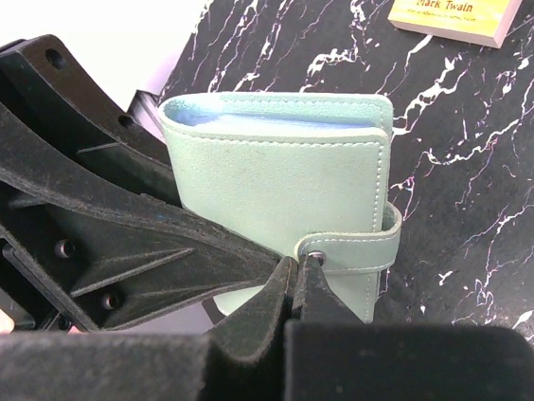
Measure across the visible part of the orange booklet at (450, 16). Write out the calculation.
Physical size ≈ 10.8 cm
Edge pixels: (389, 16), (513, 16)
Size in the image = 513 - 389 = 124 px
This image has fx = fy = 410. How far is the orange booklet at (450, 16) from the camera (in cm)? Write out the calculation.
Distance = focal length × physical size / size in the image = 410 × 10.8 / 124 = 35.7 cm
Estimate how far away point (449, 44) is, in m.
0.364
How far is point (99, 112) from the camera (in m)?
0.156
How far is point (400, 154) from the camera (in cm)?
38.6
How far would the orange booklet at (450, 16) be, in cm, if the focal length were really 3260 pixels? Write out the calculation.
Distance = focal length × physical size / size in the image = 3260 × 10.8 / 124 = 283.9 cm
